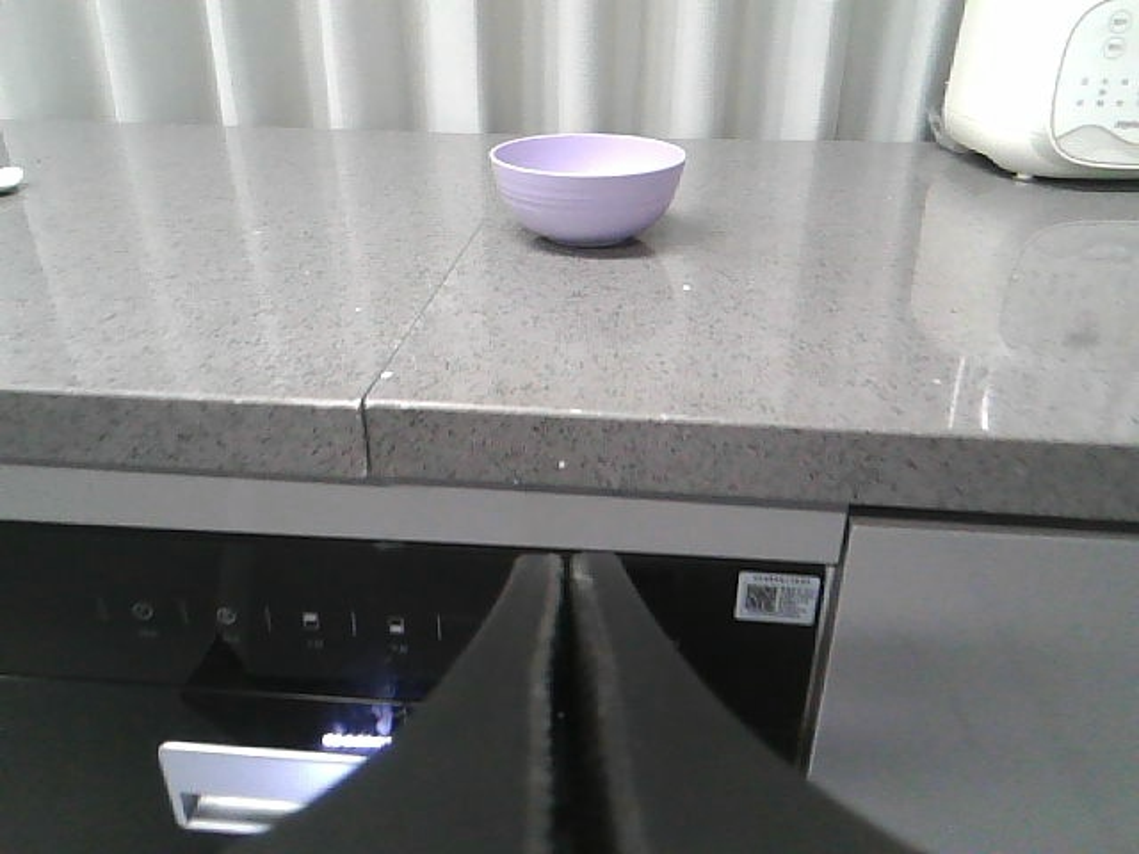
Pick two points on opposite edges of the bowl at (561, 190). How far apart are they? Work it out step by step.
Real size ≈ 11.4 cm
Edges: (499, 190), (675, 190)
Size in the image = 675 - 499 = 176 px
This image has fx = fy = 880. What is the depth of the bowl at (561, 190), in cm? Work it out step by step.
Distance from the camera = focal length * real size / size in the image = 880 * 11.4 / 176 = 57.0 cm
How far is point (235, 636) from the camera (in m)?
0.484
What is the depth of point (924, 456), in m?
0.380
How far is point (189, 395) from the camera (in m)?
0.403
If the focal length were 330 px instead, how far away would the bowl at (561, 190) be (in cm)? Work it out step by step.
Distance from the camera = focal length * real size / size in the image = 330 * 11.4 / 176 = 21.4 cm
